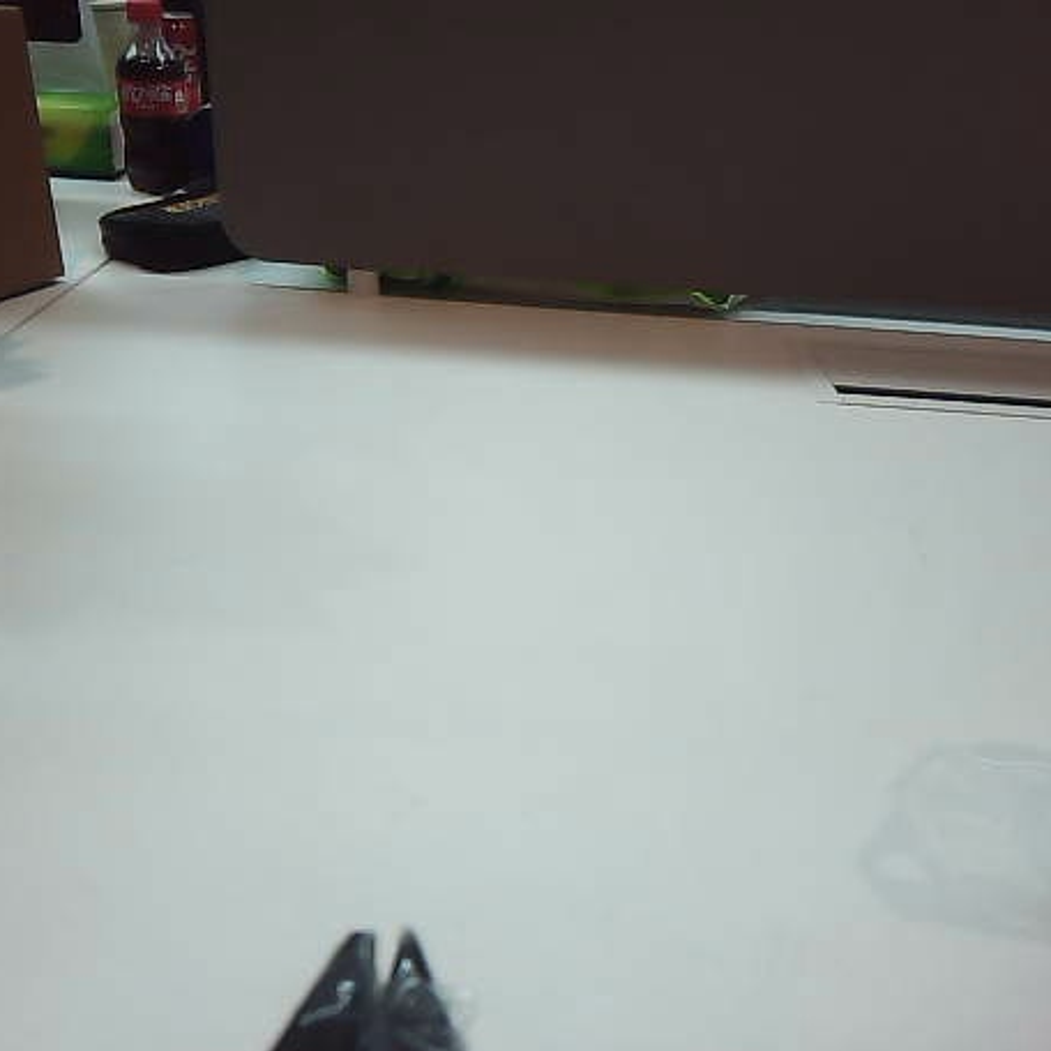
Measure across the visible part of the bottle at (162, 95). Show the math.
Real size ≈ 6.4 cm
Endpoints: (121, 99), (192, 93)
Size in the image = √((192 - 121)² + (99 - 93)²) = 71 px
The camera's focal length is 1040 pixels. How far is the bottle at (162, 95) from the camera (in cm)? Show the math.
Depth = focal length × real size / size in the image = 1040 × 6.4 / 71 = 93.7 cm
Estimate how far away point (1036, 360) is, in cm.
72.1
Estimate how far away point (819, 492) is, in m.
0.528
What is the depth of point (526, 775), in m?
0.338
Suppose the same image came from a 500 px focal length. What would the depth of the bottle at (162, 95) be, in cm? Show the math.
Depth = focal length × real size / size in the image = 500 × 6.4 / 71 = 45.1 cm
